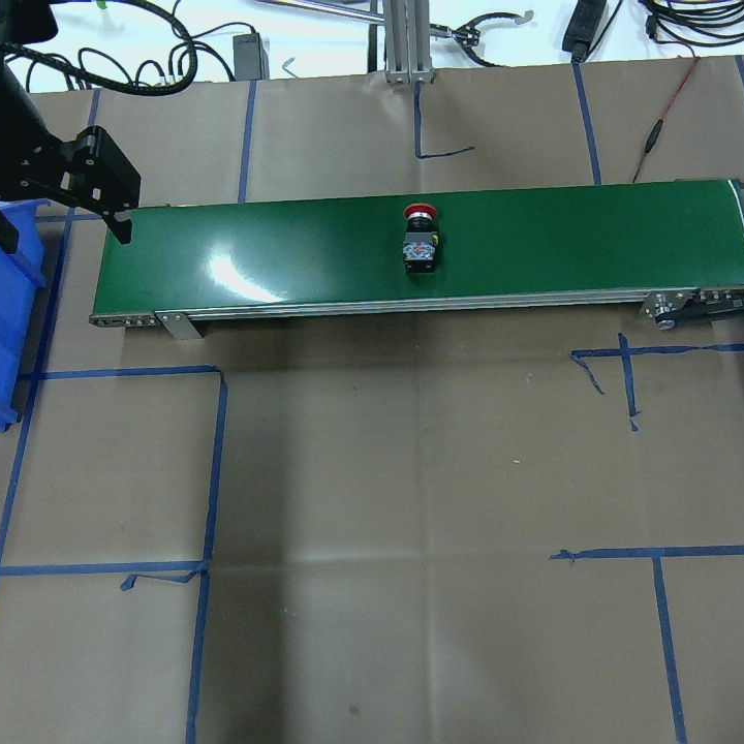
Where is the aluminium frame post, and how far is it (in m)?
(406, 23), 0.974 m
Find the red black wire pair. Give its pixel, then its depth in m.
(655, 131), 1.008 m
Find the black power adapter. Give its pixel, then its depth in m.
(250, 55), 1.209 m
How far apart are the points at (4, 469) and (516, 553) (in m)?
0.608
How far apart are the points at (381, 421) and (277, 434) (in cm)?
12.5
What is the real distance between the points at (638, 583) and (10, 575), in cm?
68.5
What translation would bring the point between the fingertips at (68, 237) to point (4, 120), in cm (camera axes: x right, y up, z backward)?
2.7, 4.4, 13.9
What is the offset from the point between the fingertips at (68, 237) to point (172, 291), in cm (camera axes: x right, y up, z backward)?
-1.1, -1.2, -28.9
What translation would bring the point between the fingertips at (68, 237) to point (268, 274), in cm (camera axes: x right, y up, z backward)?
10.3, 1.0, -29.3
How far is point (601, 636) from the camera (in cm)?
74.4
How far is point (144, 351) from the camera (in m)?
0.911
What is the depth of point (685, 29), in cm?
119.3
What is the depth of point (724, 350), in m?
0.867
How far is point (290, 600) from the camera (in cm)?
77.6
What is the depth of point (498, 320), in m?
0.901
